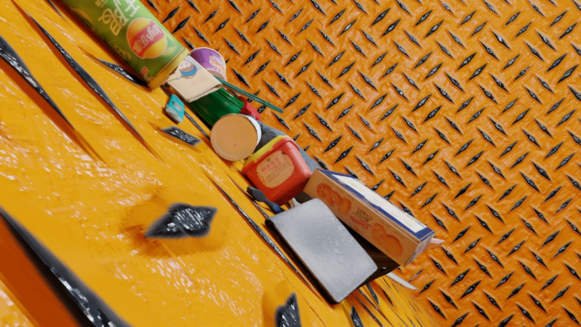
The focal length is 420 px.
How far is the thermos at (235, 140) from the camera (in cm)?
69.1
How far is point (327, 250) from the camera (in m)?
0.476
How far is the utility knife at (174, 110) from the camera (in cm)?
56.8
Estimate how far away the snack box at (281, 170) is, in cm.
63.9
